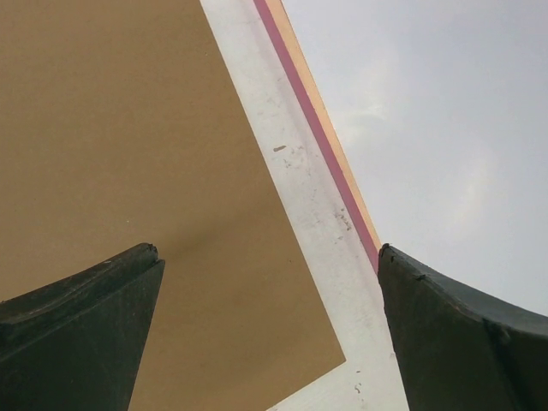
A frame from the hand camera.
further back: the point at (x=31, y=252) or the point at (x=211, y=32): the point at (x=211, y=32)
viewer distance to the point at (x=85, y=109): 0.30 m
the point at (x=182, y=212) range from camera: 0.31 m
